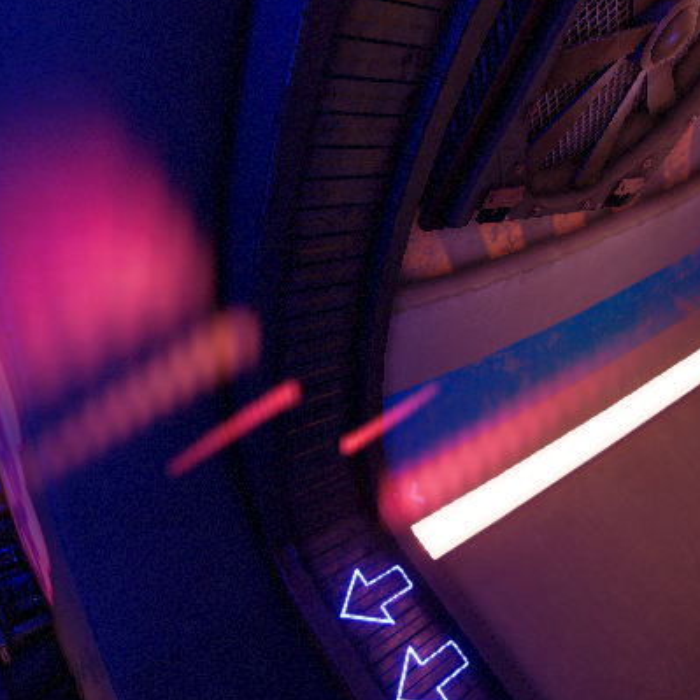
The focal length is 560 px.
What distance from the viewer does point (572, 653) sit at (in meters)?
9.46

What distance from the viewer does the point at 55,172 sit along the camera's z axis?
5464 mm

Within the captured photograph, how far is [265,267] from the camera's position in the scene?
6.70 meters

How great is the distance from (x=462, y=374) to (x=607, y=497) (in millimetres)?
4381

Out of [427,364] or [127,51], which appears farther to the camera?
[427,364]

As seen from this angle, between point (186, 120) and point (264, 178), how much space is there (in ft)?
3.12

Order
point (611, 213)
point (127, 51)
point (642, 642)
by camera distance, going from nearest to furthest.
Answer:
point (127, 51) → point (642, 642) → point (611, 213)

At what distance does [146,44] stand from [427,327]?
6.17 meters

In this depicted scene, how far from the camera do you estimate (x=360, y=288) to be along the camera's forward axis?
842cm

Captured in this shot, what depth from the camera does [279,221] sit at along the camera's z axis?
6506mm

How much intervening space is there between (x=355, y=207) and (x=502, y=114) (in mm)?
2067

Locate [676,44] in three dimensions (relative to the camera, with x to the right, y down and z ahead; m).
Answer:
(4.30, -3.97, 8.29)

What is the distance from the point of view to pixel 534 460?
497 inches

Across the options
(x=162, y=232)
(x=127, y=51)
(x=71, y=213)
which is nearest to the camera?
(x=127, y=51)

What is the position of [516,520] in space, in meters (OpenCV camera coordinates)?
(3.33, 3.46, 11.10)

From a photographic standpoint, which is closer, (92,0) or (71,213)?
(92,0)

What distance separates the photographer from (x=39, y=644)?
1013 centimetres

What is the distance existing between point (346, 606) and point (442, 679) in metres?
1.77

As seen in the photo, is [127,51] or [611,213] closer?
[127,51]

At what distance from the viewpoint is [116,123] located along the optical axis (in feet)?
18.3

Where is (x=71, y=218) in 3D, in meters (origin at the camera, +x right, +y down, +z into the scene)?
(-2.84, -1.30, 5.78)

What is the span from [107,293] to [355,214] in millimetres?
3271

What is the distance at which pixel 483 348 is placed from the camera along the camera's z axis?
11503 millimetres
